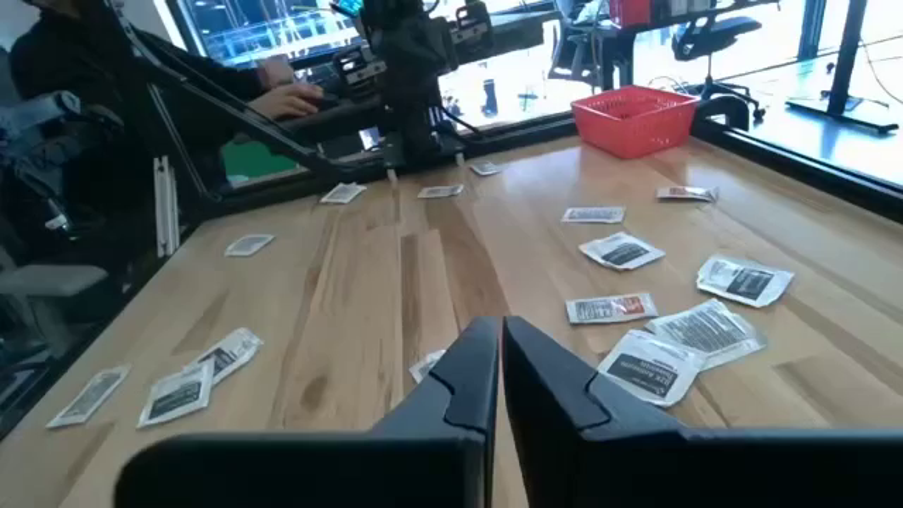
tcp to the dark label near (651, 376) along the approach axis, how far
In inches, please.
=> around 5.5 in
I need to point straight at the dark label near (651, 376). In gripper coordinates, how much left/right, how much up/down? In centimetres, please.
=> right: 10.4 cm, down: 11.1 cm
